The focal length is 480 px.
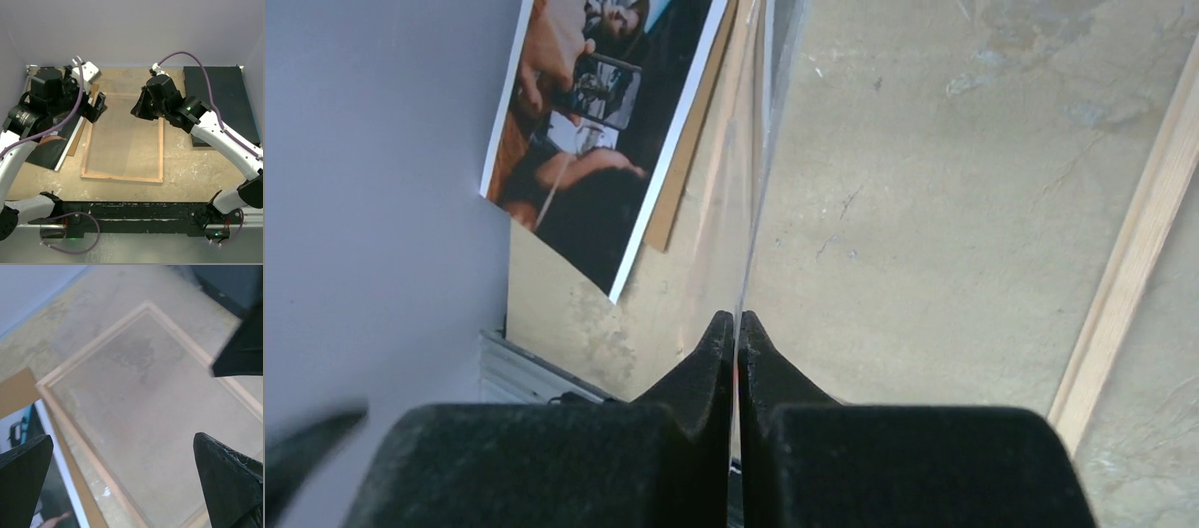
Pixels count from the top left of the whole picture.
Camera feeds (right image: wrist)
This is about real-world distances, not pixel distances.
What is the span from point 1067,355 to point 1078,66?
0.19 meters

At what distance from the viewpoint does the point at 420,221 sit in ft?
1.99

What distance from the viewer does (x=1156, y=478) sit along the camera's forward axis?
1.012ft

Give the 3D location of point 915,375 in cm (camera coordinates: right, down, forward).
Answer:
(14.1, 8.3, 38.4)

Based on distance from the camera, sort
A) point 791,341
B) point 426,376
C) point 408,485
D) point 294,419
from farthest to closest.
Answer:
point 426,376 > point 294,419 > point 791,341 > point 408,485

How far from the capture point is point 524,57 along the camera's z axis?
0.59m

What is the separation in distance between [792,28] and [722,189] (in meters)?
0.15

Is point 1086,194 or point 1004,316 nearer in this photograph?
point 1086,194

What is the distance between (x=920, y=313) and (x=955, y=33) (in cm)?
20.9

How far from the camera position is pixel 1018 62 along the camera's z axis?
324mm

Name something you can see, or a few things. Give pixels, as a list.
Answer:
- clear pane [755, 165]

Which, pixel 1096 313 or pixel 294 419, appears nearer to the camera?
pixel 1096 313

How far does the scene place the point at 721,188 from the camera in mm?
464

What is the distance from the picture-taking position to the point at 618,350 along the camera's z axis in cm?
56.6

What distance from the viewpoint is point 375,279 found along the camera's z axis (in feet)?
1.90

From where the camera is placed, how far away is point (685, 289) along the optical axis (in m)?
0.50

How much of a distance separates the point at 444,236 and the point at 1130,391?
2.436ft

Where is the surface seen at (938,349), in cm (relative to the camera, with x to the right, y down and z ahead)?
(15.5, 6.0, 37.2)
